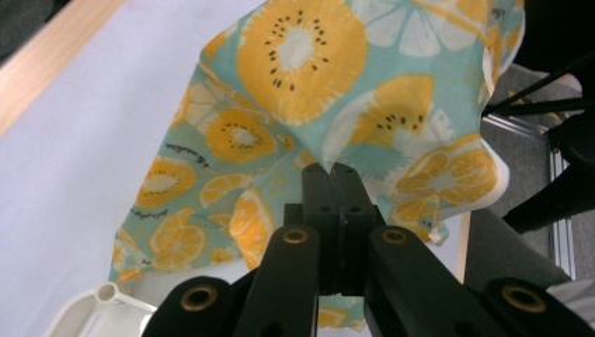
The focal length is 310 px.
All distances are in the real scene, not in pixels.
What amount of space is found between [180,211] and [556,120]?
1.821 meters

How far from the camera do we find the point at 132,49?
370 mm

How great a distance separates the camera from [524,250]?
46.6 centimetres

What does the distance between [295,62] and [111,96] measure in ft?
1.012

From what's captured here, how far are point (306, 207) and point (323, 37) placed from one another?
0.227ft

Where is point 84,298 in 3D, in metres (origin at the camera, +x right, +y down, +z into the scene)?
(-0.169, 0.103, 0.240)

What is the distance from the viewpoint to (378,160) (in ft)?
0.419

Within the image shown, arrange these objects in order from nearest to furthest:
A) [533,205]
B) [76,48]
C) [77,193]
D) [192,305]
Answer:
[192,305], [77,193], [76,48], [533,205]

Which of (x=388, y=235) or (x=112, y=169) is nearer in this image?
(x=388, y=235)

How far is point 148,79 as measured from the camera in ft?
1.178

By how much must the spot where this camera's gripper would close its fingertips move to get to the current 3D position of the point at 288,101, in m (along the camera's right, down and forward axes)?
(-0.013, -0.034, 0.006)

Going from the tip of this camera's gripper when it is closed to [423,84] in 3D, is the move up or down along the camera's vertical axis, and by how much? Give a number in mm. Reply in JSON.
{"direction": "up", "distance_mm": 36}

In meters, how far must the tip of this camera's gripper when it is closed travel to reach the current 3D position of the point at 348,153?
0.020

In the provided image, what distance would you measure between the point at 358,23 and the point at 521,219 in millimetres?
645

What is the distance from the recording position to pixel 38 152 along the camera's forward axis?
12.08 inches

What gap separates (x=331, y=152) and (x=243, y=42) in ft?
0.196

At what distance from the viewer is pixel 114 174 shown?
0.312 meters

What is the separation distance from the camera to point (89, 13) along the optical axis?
38.7 cm

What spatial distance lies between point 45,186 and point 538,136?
5.898 ft

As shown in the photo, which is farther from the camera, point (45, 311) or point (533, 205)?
point (533, 205)

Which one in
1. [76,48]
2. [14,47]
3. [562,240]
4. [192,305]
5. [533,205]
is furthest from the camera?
[562,240]

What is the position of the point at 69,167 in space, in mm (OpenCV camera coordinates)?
(-231, -1, 306)

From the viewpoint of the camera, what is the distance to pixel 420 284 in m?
0.057

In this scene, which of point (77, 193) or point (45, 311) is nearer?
point (45, 311)

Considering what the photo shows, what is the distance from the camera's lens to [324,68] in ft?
0.376

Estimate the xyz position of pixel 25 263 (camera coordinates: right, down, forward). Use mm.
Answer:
(-242, 84, 270)

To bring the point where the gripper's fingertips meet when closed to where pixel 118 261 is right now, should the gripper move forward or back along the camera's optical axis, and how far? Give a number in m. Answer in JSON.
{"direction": "forward", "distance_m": 0.137}
